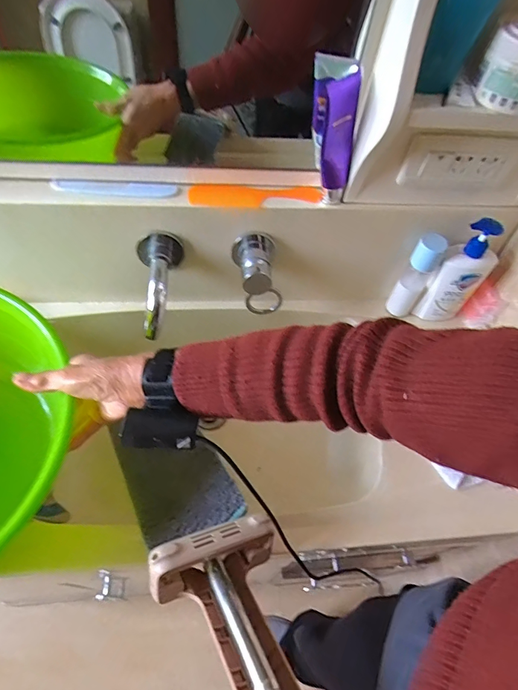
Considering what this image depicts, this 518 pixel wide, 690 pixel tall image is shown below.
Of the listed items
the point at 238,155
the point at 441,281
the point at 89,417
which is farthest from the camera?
the point at 238,155

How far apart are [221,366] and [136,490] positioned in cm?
24.4

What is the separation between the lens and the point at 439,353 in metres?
0.28

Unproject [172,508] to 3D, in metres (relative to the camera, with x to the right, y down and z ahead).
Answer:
(-0.104, 0.198, 0.482)

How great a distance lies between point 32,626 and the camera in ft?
3.44

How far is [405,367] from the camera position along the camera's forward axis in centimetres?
29.3

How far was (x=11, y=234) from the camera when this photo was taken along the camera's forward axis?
54.8 cm

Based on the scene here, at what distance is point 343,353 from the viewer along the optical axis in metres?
0.34

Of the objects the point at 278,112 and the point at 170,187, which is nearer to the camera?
the point at 170,187

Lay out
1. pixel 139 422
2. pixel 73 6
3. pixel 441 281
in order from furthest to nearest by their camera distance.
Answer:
pixel 73 6 > pixel 441 281 > pixel 139 422

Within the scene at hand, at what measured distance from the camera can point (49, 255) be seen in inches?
23.00

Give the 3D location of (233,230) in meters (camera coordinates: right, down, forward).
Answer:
(-0.038, -0.168, 0.586)

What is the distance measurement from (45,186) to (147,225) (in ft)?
0.45

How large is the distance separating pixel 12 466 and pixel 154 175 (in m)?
0.45

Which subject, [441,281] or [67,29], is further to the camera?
[67,29]

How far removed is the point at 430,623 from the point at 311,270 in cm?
48.6

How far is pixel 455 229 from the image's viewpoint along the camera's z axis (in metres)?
0.61

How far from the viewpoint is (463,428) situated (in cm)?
24.8

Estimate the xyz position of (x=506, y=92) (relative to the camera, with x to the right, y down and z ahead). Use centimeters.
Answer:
(24.4, -24.9, 39.2)

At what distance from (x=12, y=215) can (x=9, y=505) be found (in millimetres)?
388

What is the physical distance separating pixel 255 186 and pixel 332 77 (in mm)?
159

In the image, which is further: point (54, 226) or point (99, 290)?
point (99, 290)

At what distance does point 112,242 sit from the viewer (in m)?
0.58
